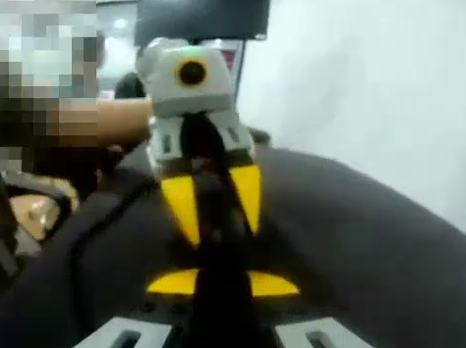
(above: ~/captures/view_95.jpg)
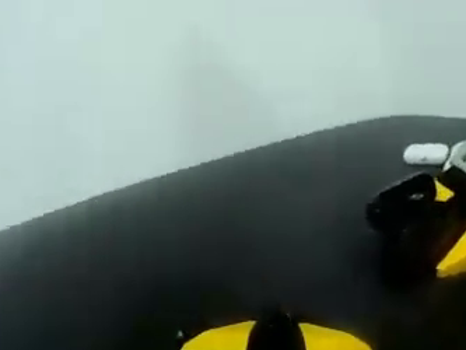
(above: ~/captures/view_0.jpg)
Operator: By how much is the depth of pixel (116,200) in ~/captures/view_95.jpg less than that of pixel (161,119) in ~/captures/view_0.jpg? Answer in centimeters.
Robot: 46
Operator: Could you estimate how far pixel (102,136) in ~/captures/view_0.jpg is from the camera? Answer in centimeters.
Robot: 63
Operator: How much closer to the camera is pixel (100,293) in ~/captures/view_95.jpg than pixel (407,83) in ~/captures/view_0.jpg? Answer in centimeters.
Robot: 61
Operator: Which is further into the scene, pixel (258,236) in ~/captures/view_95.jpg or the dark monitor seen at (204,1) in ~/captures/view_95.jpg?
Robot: dark monitor seen at (204,1) in ~/captures/view_95.jpg
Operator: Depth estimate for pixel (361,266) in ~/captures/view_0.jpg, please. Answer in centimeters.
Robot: 17
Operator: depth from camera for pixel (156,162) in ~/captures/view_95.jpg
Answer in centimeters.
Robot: 16
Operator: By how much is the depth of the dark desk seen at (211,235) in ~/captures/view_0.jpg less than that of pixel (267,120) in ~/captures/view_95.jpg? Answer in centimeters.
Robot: 128
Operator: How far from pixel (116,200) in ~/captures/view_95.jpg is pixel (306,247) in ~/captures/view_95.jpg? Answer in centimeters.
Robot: 20
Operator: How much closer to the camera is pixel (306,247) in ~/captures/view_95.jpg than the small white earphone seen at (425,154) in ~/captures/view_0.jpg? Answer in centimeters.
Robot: 13
